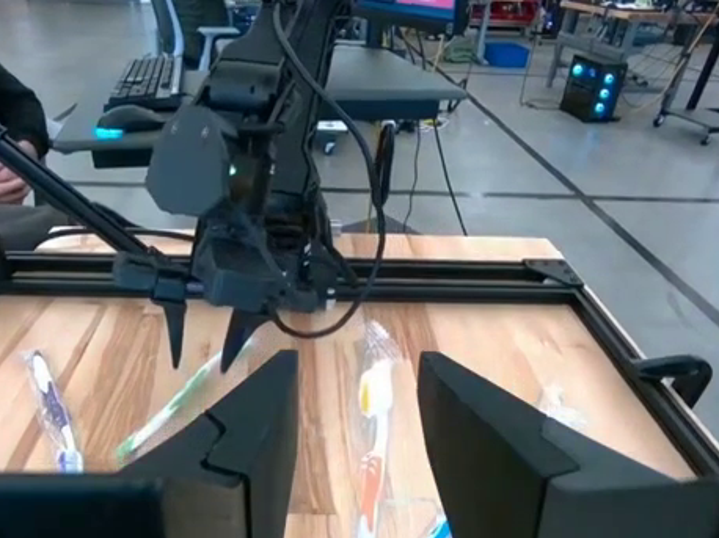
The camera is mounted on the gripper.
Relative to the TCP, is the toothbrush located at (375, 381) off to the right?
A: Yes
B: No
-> A
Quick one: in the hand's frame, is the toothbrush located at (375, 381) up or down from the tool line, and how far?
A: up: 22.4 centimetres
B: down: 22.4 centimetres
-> B
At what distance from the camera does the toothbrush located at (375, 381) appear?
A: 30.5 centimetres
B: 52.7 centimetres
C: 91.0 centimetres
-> B
